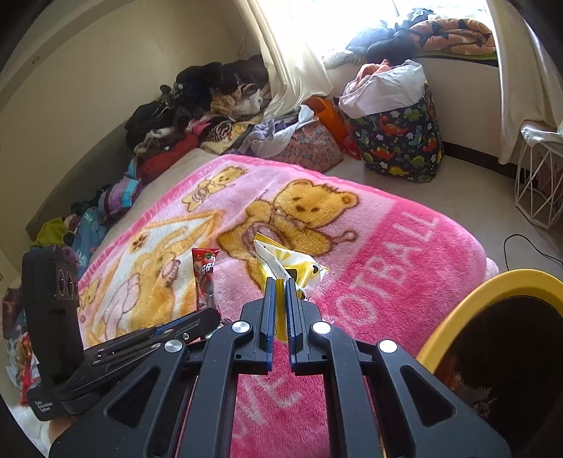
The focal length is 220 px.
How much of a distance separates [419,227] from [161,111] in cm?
187.9

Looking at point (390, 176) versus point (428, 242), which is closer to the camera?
point (428, 242)

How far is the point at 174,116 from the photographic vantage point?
4.492ft

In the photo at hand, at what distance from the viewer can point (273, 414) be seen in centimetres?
14.7

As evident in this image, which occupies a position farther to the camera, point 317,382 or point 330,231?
point 330,231

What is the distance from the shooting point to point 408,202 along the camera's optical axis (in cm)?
27.6

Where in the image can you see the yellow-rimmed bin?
(492, 288)

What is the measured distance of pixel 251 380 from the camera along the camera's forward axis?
0.179 metres

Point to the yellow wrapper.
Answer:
[285, 264]

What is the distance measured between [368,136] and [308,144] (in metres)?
0.407

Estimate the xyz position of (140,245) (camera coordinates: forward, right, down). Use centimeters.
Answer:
(53.3, -40.5, 4.2)

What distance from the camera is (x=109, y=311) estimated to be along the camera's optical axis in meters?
0.346

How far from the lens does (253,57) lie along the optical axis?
1.542 metres

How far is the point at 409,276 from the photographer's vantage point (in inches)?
7.89

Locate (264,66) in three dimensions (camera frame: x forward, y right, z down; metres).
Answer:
(1.477, -0.138, -1.434)

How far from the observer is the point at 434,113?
0.783 metres

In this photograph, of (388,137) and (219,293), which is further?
(388,137)

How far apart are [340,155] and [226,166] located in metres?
0.988

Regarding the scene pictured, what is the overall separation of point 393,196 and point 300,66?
1562 mm
